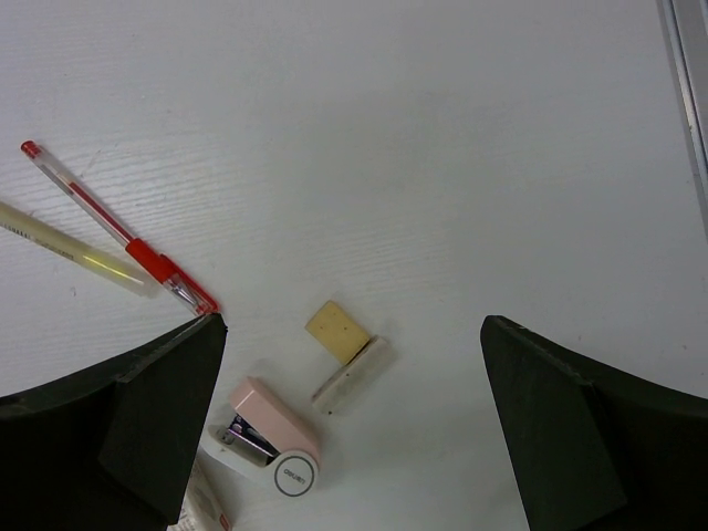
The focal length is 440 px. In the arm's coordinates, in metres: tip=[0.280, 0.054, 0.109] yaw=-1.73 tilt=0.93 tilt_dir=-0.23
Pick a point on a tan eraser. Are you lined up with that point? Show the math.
Tan eraser: pixel (335, 328)
Going straight down, the gripper lands at: (336, 313)
Gap right in the picture ≈ -0.001 m
Gap up in the picture ≈ -0.008 m
Picture right, in the arm's axes = (cos(yaw), sin(yaw)) = (cos(-1.73), sin(-1.73)) = (-0.159, -0.987)
Picture up, in the arm's axes = (-sin(yaw), cos(yaw)) = (0.987, -0.159)
Move = gap right · picture right + gap up · picture up = -0.001 · (-0.159, -0.987) + (-0.008) · (0.987, -0.159) = (-0.008, 0.002) m
New position = tip + move = (0.280, 0.054) + (-0.008, 0.002) = (0.272, 0.056) m
Distance to move = √((-0.008)² + 0.002²) = 0.008 m
Lined up (within 0.02 m)? 0.008 < 0.02, so yes
